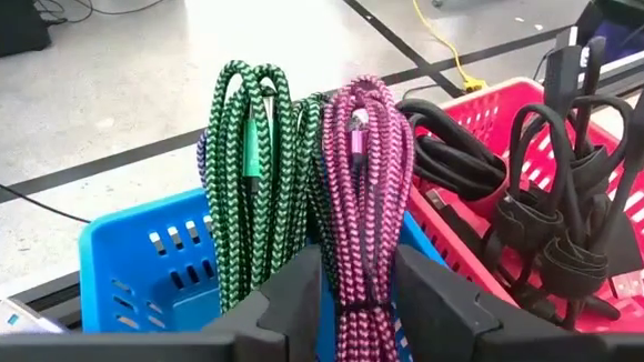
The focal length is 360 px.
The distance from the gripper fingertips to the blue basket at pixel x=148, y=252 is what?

8.8 centimeters

